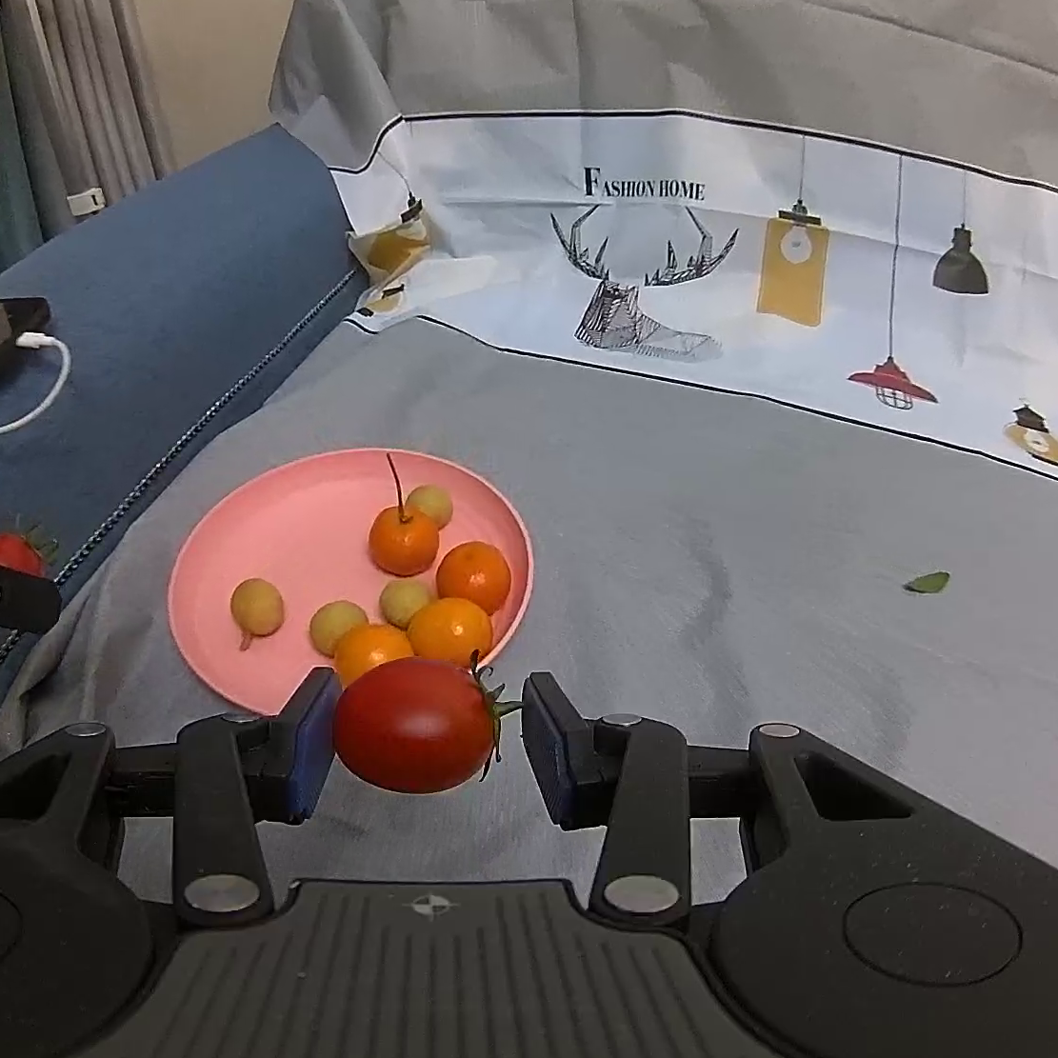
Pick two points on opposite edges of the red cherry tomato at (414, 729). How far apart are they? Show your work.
Physical size ≈ 2.6 cm
Opposite edges: (414, 658), (414, 792)
Size in the image = 792 - 658 = 134 px
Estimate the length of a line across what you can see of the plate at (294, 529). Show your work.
Physical size ≈ 19.9 cm
Opposite edges: (168, 618), (523, 523)
Size in the image = √((523 - 168)² + (618 - 523)²) = 367 px
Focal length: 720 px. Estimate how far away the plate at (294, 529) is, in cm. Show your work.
Depth = focal length × physical size / size in the image = 720 × 19.9 / 367 = 39.0 cm
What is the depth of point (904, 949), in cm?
4.2
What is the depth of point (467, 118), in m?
0.60
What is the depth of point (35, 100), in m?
0.66
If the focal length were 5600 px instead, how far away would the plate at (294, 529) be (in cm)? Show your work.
Depth = focal length × physical size / size in the image = 5600 × 19.9 / 367 = 303.7 cm
